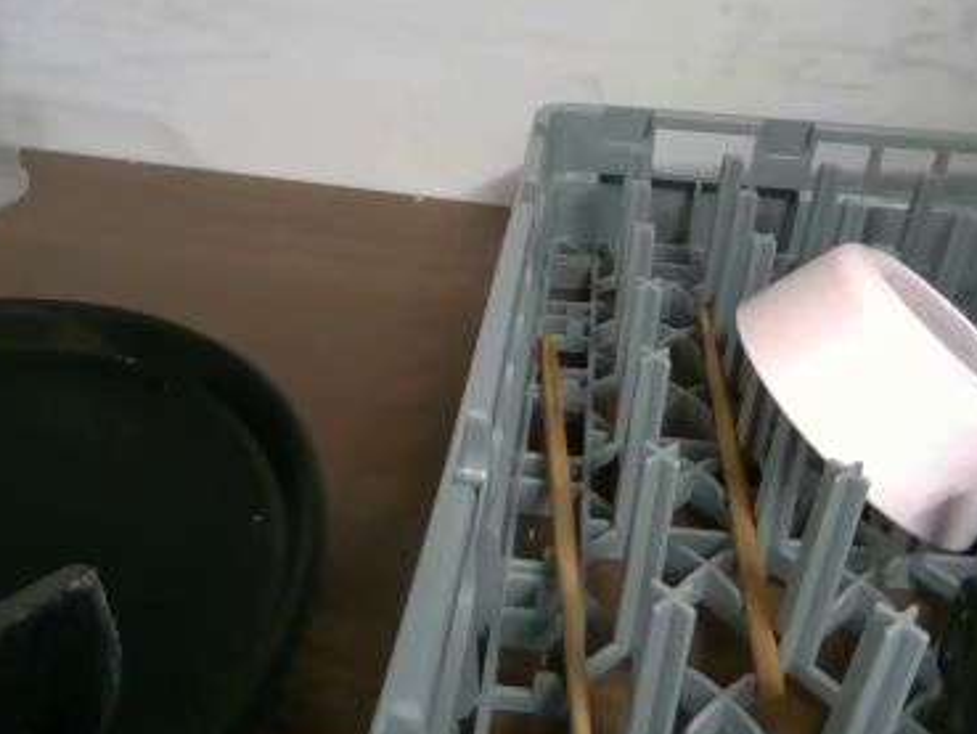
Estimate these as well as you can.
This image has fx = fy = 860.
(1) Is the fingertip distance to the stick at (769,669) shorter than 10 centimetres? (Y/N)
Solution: N.
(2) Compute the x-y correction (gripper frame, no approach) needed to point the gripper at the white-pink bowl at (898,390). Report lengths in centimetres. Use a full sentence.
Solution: To center the white-pink bowl at (898,390) on the tool axis, the gripper moves 12.3 centimetres right and 7.1 centimetres down.
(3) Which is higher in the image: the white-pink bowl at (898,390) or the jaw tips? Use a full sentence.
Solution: The white-pink bowl at (898,390) is higher in the image.
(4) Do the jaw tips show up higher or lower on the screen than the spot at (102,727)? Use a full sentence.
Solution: In the image, the jaw tips appear higher than the spot at (102,727).
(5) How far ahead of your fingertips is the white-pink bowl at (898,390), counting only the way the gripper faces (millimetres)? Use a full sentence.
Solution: The gripper's remaining advance to be level with the white-pink bowl at (898,390) is 169 millimetres.
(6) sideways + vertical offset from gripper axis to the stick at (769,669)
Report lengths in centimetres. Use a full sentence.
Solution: The in-plane displacement from the gripper axis to the stick at (769,669) amounts to 8.0 centimetres right and 15.2 centimetres down.
